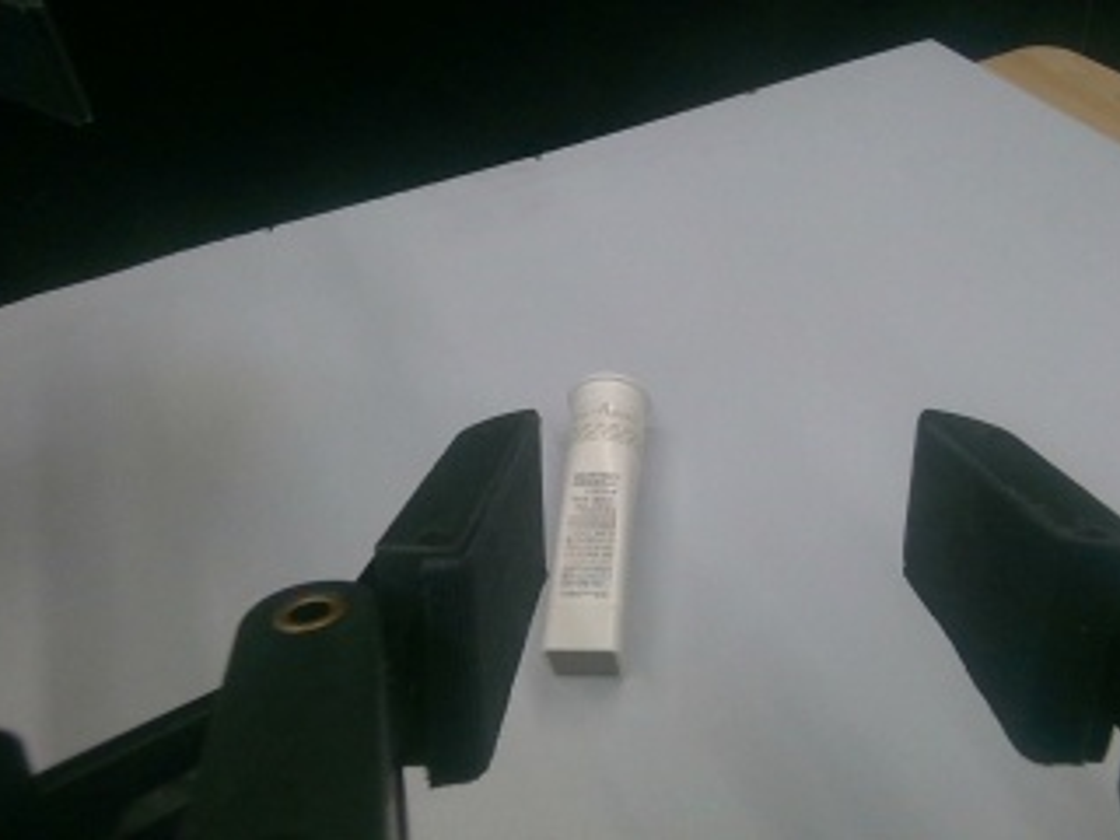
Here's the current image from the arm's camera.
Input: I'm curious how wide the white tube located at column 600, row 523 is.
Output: 1.9 centimetres
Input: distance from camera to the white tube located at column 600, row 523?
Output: 20.8 centimetres
